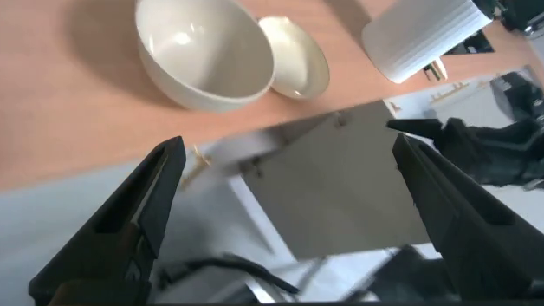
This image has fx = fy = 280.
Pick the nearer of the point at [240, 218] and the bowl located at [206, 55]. the bowl located at [206, 55]
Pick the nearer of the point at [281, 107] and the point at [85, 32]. the point at [85, 32]
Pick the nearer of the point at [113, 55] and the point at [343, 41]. the point at [113, 55]
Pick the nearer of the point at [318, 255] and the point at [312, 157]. the point at [312, 157]
